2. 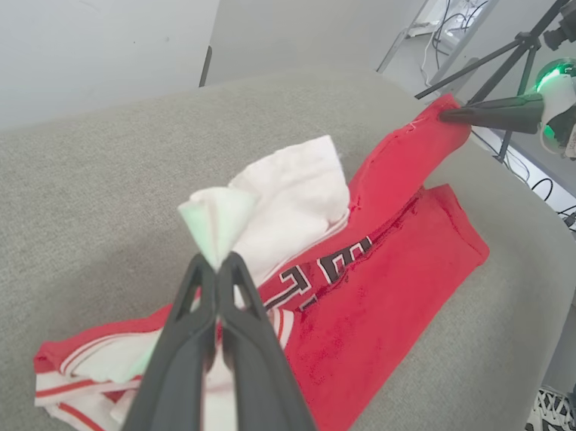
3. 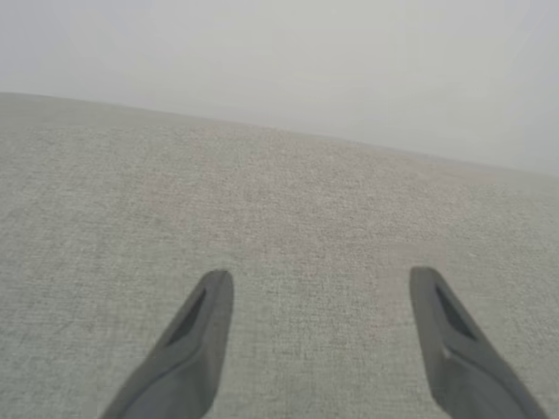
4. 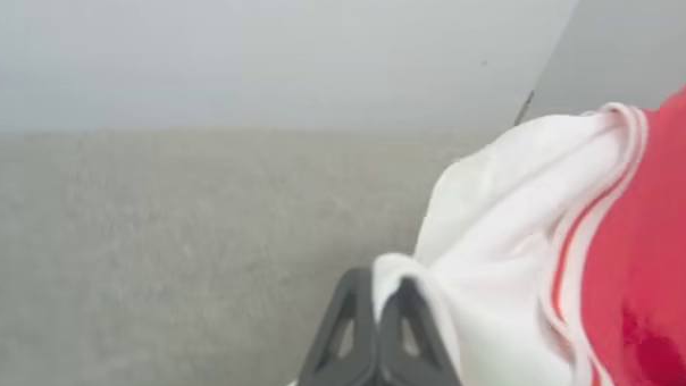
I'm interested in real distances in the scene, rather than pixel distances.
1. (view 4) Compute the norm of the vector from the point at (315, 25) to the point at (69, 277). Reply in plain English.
Straight line: 351mm.
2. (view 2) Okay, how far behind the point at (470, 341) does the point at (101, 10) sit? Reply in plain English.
105mm farther.
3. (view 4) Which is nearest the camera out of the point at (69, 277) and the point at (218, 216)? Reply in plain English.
The point at (69, 277) is the nearer one.
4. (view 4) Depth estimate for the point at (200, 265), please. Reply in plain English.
It's 293mm away.
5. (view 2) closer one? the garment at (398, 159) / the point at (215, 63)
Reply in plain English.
That's the garment at (398, 159).
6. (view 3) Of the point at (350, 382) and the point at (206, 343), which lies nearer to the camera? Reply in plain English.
I'd say the point at (206, 343).
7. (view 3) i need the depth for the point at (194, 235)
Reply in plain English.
Its depth is about 246mm.
